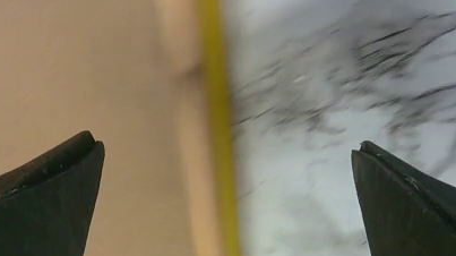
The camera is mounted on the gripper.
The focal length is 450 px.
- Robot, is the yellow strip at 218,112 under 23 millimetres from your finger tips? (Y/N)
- N
